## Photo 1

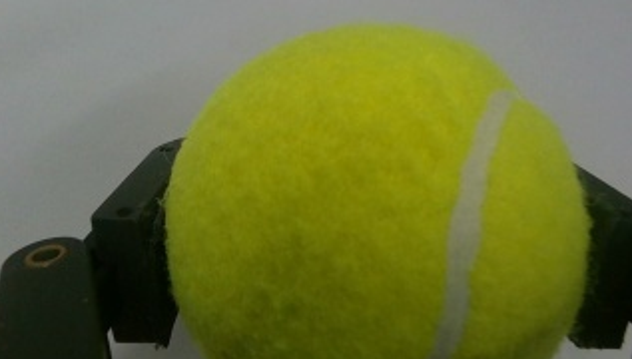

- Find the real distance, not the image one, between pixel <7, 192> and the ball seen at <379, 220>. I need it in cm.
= 12
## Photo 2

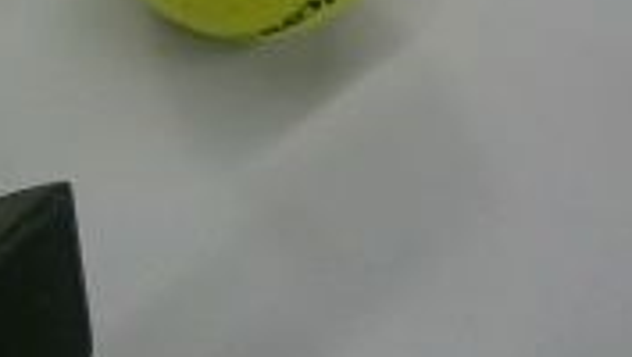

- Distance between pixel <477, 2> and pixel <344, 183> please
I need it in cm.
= 7
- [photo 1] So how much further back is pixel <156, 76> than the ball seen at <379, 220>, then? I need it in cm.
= 9
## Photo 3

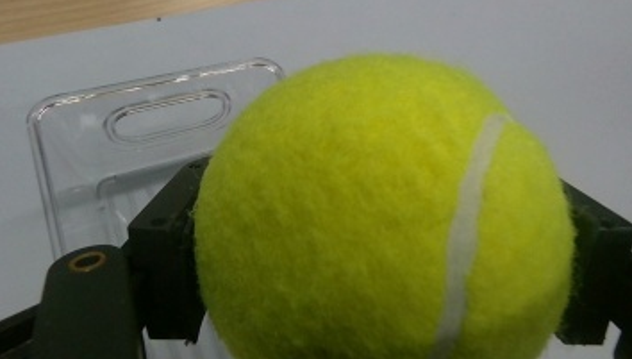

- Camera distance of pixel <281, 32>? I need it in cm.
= 28
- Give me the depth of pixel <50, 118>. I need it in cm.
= 15
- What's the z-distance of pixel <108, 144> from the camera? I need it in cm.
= 19
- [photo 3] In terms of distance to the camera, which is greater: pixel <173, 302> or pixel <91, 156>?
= pixel <91, 156>
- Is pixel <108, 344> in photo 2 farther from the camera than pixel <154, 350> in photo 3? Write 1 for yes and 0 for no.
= 0
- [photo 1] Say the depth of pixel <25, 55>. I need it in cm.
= 13
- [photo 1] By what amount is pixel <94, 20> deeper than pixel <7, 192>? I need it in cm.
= 2
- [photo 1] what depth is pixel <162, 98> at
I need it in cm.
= 13
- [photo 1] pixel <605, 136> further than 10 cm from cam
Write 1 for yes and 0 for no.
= 1
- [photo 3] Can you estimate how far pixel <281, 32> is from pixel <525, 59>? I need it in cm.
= 21
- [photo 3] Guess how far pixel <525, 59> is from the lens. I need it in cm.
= 32
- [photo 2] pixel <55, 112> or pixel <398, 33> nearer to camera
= pixel <55, 112>
